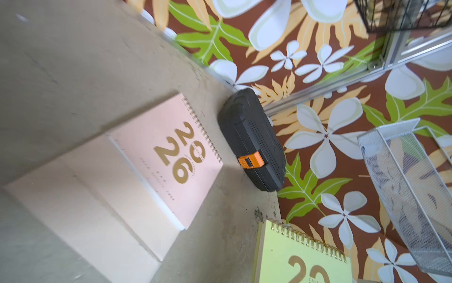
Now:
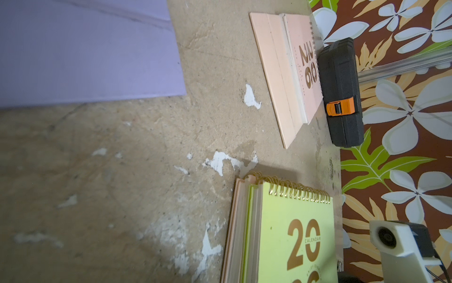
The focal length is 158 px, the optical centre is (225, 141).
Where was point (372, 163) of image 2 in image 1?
[306, 188]
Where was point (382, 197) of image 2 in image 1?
[319, 222]
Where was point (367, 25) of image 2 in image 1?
[267, 67]
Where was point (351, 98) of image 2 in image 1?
[256, 153]
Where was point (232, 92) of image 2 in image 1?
out of view
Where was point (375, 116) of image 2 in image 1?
[300, 141]
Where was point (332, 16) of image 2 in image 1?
[231, 65]
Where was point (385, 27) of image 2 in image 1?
[284, 67]
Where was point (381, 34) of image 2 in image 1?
[283, 72]
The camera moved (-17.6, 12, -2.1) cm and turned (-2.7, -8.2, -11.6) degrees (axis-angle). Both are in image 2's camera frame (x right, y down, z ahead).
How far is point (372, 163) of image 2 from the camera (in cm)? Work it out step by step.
Match in image 1: (306, 188)
Lens distortion: small
With the camera's turn undone = (306, 188) rotated by (2.7, 8.2, 11.6) degrees = (324, 202)
Disparity in x = 324 - 372 = -48 px
Pixels from centre = 324 - 225 = 99 px
Depth = (focal length · move right - pixels from centre · move ahead) / disparity = (158 · (-17.6) - 99 · (-2.1)) / (-48) = (-2780.8 - (-207.9)) / (-48) = -2572.9 / (-48) = 53.6 cm
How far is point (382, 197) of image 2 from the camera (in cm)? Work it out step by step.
Match in image 1: (319, 222)
Lens distortion: small, but non-square pixels can throw off triangulation
Depth by eye ≈ 49.2 cm
